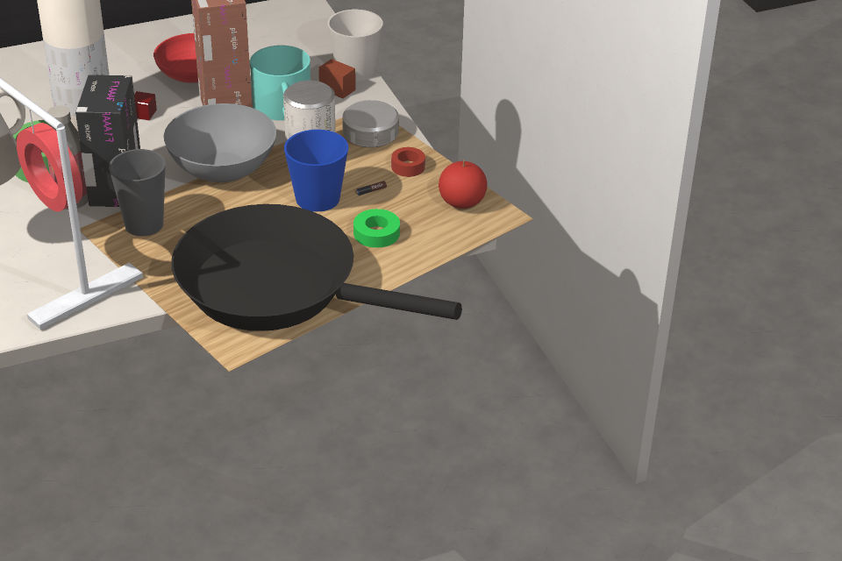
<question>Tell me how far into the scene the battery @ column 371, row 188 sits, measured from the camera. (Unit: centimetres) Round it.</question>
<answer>225</answer>
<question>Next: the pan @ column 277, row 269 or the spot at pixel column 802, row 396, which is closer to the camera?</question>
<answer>pan @ column 277, row 269</answer>
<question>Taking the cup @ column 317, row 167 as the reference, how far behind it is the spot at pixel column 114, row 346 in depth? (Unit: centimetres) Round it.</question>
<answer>74</answer>
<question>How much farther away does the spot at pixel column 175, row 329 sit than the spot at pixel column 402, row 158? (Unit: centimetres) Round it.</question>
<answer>62</answer>
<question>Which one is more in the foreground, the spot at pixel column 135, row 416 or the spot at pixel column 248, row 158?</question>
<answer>spot at pixel column 248, row 158</answer>
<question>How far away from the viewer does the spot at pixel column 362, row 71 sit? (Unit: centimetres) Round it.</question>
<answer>248</answer>
